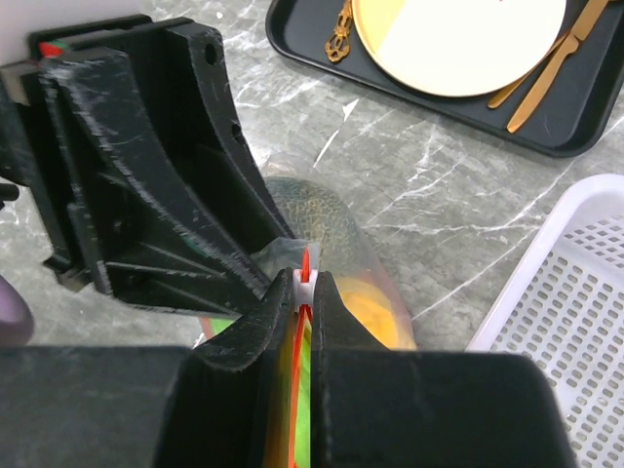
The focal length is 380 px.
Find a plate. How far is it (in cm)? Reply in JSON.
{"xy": [445, 48], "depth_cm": 38.3}
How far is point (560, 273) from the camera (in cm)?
36.5
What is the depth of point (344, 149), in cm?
39.5
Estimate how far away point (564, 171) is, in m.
0.38
